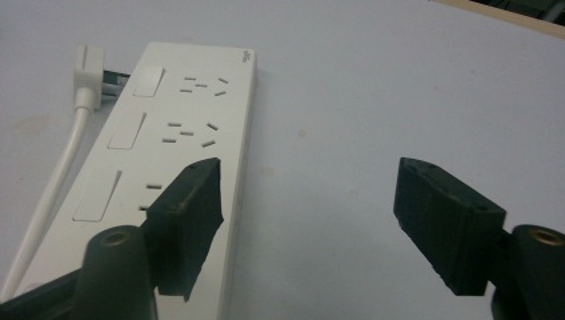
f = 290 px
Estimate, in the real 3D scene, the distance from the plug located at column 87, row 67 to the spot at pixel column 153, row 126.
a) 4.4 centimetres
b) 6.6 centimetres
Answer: b) 6.6 centimetres
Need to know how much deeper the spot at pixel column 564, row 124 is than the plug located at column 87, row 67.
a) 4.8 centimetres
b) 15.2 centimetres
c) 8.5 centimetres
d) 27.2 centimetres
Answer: a) 4.8 centimetres
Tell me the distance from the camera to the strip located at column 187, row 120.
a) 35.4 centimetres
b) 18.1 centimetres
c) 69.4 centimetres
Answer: b) 18.1 centimetres
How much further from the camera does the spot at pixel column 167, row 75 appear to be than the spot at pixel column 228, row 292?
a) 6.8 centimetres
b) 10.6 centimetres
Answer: a) 6.8 centimetres
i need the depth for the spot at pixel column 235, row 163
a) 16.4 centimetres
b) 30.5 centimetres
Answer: a) 16.4 centimetres
